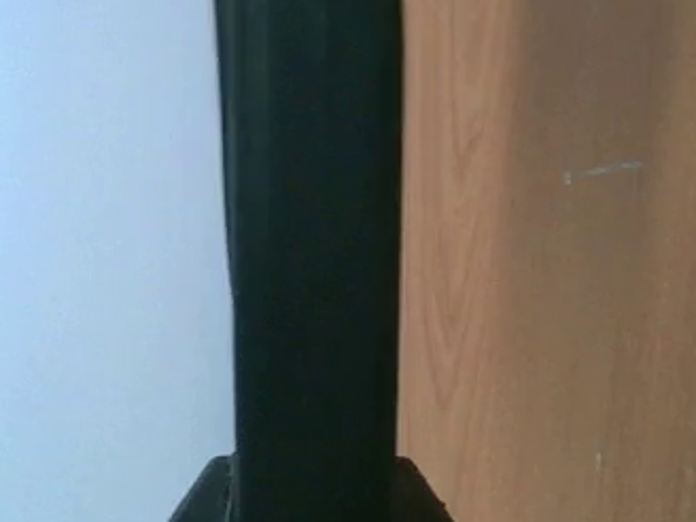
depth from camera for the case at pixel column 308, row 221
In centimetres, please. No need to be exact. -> 6 centimetres
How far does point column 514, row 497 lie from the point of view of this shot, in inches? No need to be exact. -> 12 inches
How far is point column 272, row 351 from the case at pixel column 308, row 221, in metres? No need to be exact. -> 0.01 metres
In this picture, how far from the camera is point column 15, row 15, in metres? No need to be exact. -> 0.46 metres
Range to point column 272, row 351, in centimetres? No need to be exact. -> 6 centimetres
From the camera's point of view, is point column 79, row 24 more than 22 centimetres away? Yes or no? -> yes
